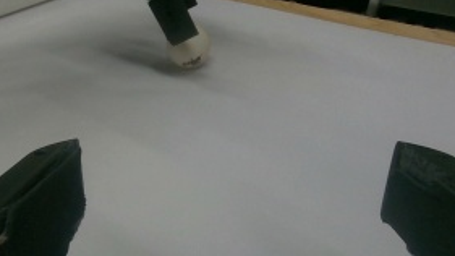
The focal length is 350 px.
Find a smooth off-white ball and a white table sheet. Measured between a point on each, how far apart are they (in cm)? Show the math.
Smooth off-white ball: pixel (188, 54), depth ≈ 31.1 cm
White table sheet: pixel (233, 242), depth ≈ 18.5 cm
Offset in the image plane ≈ 13.2 cm
Depth offset = 31.1 - 18.5 = 12.6 cm
Total distance = √(offset in the image plane² + depth offset²) = √(13.2² + 12.6²) = 18.2 cm
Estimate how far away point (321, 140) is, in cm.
24.6
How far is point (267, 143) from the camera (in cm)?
24.5
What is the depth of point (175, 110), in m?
0.28
